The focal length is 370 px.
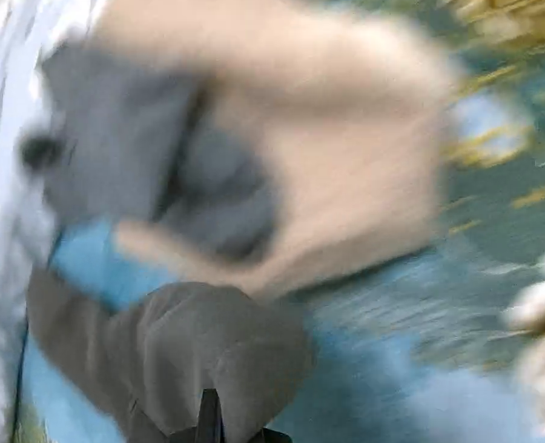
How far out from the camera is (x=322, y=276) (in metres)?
0.246

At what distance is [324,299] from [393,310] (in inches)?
2.25

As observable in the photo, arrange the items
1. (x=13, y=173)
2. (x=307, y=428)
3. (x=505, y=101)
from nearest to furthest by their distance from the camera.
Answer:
(x=505, y=101)
(x=307, y=428)
(x=13, y=173)

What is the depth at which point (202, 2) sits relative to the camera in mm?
257

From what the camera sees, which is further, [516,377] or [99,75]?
[99,75]

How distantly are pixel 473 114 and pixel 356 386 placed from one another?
0.758 ft

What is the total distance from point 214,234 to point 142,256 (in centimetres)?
7.4

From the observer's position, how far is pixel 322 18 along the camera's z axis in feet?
0.818

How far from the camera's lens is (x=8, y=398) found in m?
0.490

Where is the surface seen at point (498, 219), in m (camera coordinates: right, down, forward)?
(0.164, -0.010, 0.235)

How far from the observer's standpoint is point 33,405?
485mm

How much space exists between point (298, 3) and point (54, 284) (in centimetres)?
44.1

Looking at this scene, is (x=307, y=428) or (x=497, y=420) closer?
(x=497, y=420)

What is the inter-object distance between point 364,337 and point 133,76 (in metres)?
0.258

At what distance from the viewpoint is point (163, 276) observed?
37.4cm

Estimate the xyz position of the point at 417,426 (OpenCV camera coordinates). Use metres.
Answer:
(0.116, 0.147, 0.236)

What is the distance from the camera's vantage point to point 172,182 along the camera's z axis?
0.753 feet

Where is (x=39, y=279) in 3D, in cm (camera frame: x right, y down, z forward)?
(-32.4, 6.9, 44.4)

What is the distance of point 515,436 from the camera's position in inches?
7.77

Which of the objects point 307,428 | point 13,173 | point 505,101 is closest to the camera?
point 505,101

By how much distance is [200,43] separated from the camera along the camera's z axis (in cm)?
24.2

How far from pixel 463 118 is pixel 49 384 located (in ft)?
2.063

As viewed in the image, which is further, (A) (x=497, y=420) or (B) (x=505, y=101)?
(B) (x=505, y=101)
